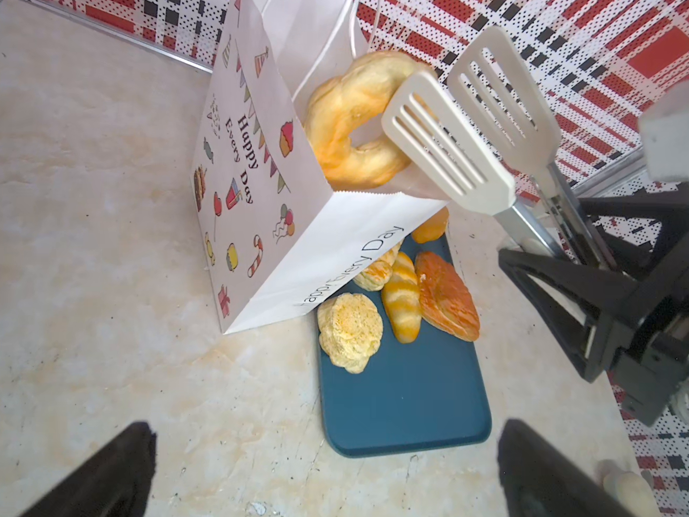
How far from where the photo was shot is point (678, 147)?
136 mm

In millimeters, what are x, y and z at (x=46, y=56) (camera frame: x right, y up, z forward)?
(-394, 250, 437)

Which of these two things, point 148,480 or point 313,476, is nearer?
point 148,480

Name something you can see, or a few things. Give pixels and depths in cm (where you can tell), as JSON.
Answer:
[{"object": "reddish triangular pastry", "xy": [448, 294], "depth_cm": 54.9}, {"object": "crumbly bun", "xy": [350, 329], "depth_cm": 43.3}, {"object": "striped loaf", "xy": [401, 297], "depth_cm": 51.3}, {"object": "ring doughnut", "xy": [355, 119]}, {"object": "white paper bag", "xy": [267, 234], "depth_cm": 27.9}, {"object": "dark-teal tray", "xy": [403, 409], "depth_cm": 48.3}]

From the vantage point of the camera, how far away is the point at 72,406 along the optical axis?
1.058ft

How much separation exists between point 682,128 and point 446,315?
43.3 cm

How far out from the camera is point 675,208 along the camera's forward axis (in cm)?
19.3

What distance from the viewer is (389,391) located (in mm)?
484

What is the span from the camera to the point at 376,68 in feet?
0.645

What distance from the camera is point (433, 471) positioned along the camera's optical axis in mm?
475

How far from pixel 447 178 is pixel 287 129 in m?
0.107

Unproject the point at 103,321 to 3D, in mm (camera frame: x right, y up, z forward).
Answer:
(-250, -61, 360)

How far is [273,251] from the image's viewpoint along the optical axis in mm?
274

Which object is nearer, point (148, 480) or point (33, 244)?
point (148, 480)

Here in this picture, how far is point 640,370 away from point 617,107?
740mm

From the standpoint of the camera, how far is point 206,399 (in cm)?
37.9

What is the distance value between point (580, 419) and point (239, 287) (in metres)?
0.636

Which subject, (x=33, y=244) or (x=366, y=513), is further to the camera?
(x=366, y=513)
